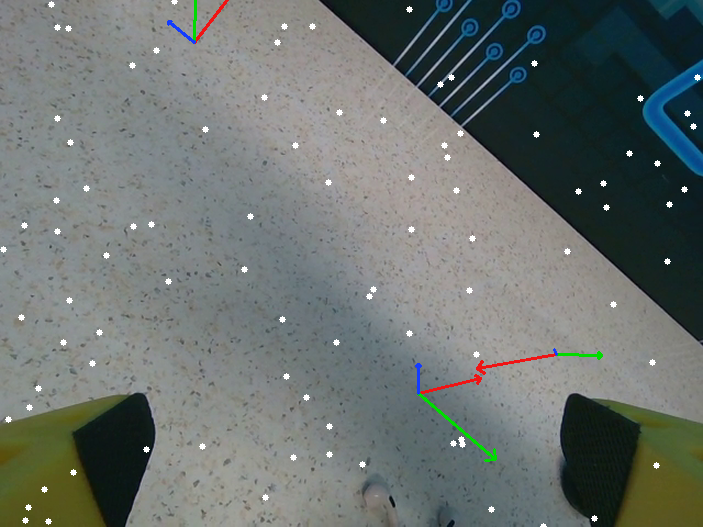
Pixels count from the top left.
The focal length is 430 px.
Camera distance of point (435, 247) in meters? Roughly 0.41 m.
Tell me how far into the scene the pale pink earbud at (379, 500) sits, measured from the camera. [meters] Roughly 0.27 m.
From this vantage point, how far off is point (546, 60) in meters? Roughly 0.45 m.
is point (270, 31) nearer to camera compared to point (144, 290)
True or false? False.
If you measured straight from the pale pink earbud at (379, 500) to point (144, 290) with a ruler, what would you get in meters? Roughly 0.19 m.
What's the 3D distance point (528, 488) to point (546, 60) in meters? Roughly 0.42 m.
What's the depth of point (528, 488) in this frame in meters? Roughly 0.35 m.
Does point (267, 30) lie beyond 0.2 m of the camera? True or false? True.
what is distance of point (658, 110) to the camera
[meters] Roughly 0.45 m.
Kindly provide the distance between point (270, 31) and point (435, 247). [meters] Roughly 0.26 m.
